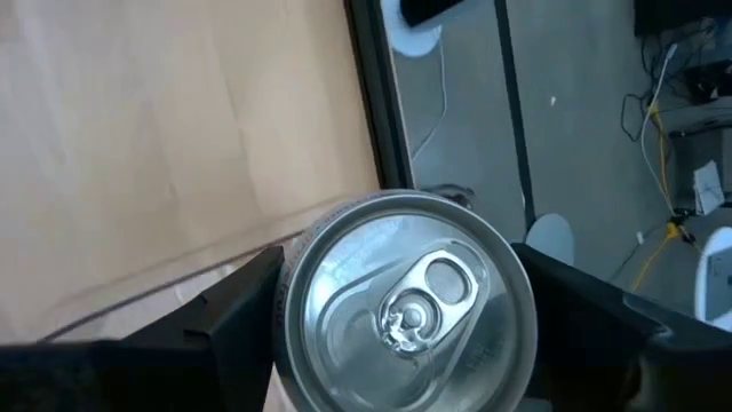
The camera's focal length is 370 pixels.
Prompt: the depth at point (678, 137) in inches? No need to be exact. Answer in JSON.
Response: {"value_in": 90}

Prompt: the depth at point (77, 119) in inches? No need to be exact. Answer in JSON.
Response: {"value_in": 8}

Prompt: the depth at point (413, 269) in inches? No need to be exact. Answer in JSON.
Response: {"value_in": 3}

Prompt: the depth at point (514, 351) in inches? No need to be exact. Answer in JSON.
Response: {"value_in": 3}

